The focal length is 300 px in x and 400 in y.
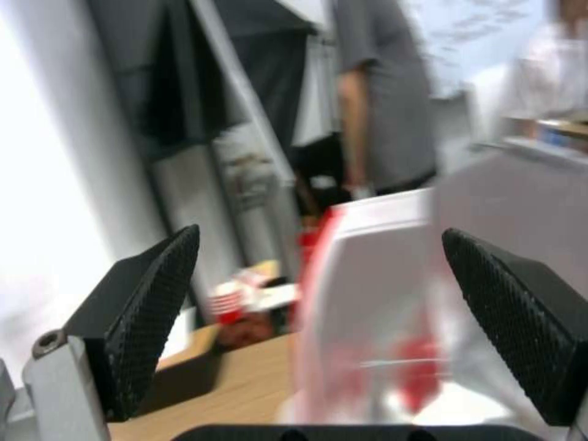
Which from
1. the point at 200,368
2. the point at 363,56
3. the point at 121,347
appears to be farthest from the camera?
the point at 363,56

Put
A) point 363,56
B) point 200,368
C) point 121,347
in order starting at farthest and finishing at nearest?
point 363,56
point 200,368
point 121,347

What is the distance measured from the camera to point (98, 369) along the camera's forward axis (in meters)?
0.071

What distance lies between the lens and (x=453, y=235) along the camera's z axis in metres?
0.111

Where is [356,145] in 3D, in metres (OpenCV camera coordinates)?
(0.219, -0.205, 1.076)

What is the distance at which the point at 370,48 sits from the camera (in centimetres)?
97.6

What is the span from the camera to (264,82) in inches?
43.89

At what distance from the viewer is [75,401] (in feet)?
0.201

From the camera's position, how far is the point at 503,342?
0.285ft

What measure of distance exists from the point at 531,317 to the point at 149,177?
0.935 m

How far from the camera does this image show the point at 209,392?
68.1cm

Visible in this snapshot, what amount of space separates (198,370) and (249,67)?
786mm

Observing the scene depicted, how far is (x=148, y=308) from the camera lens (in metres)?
0.086

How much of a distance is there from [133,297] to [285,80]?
118.3 centimetres

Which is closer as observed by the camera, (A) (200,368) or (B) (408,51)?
(A) (200,368)

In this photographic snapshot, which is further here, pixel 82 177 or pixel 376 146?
pixel 376 146

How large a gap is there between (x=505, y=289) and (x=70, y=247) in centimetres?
90.4

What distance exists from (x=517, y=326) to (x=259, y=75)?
3.699 ft

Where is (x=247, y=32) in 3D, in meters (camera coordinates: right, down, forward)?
(-0.179, -0.515, 1.077)

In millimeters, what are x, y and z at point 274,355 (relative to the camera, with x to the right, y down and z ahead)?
(-51, 241, 709)

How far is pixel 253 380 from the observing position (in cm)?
66.6

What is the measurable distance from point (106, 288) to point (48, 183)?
2.673 ft

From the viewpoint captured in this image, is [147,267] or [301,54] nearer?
[147,267]
